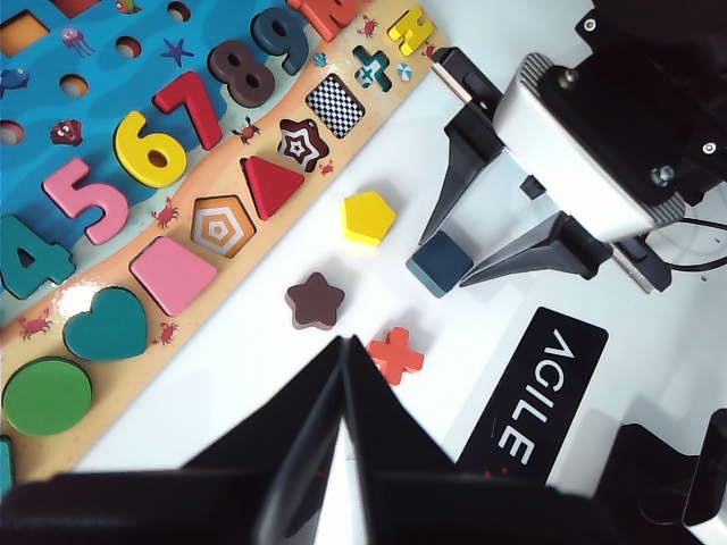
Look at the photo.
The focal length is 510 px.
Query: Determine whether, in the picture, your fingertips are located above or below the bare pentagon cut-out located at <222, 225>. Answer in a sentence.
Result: In the picture, the fingertips are below the bare pentagon cut-out located at <222, 225>.
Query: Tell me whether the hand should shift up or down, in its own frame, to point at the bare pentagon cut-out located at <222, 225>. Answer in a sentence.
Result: To aim directly at the bare pentagon cut-out located at <222, 225>, the end effector must shift, in its own frame, down.
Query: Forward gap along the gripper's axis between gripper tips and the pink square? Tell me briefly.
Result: 4.7 inches in the pointing direction.
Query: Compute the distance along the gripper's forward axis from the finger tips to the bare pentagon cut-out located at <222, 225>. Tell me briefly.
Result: Still 6.1 inches.
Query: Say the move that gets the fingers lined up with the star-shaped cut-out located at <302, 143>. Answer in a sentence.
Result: Jog 1.8 inches to the left and 0.3 inches up.
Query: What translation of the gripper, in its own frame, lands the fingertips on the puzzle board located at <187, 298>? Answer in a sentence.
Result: Using the gripper's own axes, the move from the fingertips to the puzzle board located at <187, 298> is 3.7 inches to the left, 2.0 inches down and 4.5 inches forward.
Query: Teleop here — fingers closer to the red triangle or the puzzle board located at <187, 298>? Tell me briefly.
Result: The puzzle board.
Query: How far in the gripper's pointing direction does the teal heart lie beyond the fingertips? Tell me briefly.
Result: 3.6 inches ahead.
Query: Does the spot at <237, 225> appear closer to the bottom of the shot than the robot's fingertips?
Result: No.
